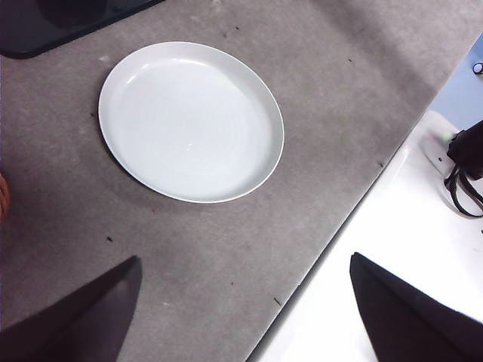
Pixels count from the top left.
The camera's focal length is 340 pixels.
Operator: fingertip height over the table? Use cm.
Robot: 19.0
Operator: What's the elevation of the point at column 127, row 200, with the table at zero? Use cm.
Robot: 0.0
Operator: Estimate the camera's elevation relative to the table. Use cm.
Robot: 30.8
